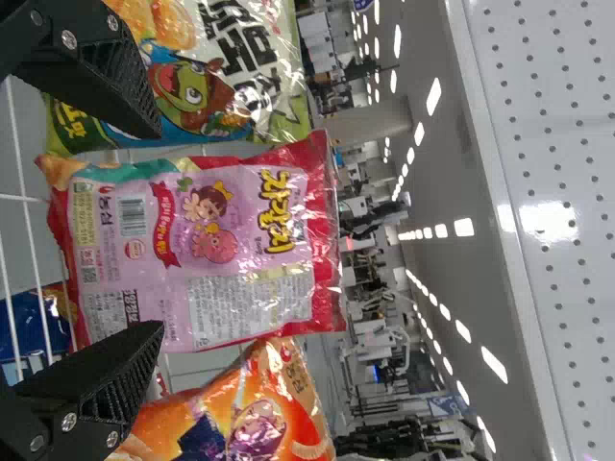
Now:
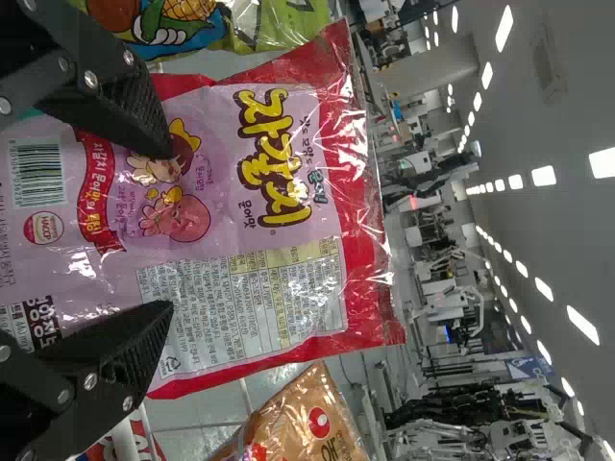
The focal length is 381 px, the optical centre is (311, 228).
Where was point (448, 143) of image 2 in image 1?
[383, 190]
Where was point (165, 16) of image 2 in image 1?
[221, 124]
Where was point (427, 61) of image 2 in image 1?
[367, 115]
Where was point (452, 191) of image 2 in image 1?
[385, 236]
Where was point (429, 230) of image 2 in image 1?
[362, 272]
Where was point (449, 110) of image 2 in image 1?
[385, 161]
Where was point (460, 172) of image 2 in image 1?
[392, 218]
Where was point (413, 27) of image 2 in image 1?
[357, 83]
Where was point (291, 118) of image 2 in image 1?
[290, 190]
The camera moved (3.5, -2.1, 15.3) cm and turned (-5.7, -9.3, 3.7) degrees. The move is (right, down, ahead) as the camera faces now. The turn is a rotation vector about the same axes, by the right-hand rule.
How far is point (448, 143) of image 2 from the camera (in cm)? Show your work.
Match in image 1: (383, 190)
Lens distortion: small
With the camera's turn undone = (383, 190) rotated by (5.7, 9.3, -3.7) degrees = (447, 142)
Shift in x = 447 - 448 = -1 px, too small to triangulate
Estimated depth ~ 639.2 cm
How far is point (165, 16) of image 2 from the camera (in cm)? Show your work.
Match in image 1: (221, 124)
Lens distortion: small
With the camera's turn undone = (221, 124) rotated by (5.7, 9.3, -3.7) degrees = (275, 89)
Shift in x = 275 - 165 = 110 px
Pixels from centre = 275 - 311 = -36 px
Depth = (focal length * move right - pixels from centre * move ahead) / shift = (381 * 3.5 - (-36) * 15.3) / 110 = (1333.5 - (-550.8)) / 110 = 1884.3 / 110 = 17.1 cm
